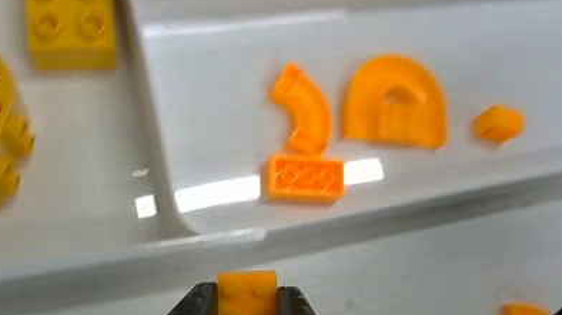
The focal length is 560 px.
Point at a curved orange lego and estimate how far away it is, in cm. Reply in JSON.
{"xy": [394, 100], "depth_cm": 25.4}
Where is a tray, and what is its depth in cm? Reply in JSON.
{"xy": [555, 19], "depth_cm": 29.1}
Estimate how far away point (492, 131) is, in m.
0.260
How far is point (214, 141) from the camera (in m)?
0.234
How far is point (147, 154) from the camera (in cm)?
22.7
